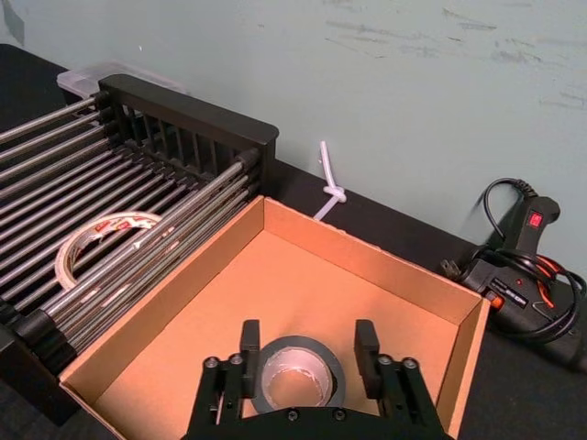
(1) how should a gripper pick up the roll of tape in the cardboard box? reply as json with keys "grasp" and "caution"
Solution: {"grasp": "close the fingers gently on opposite outer sides of the roll, or pinch its rim with one finger in the hole", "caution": "avoid bumping the box walls on the way in and out"}
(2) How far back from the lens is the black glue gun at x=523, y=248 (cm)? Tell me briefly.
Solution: It's 27.0cm away.
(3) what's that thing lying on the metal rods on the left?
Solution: it's a pale ring that looks like a roll of clear tape.
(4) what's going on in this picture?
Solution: a black gripper is reaching over a shallow cardboard box on a dark table, with a rack of metal rods on one side, a corded black tool on the other and a pale wall behind.
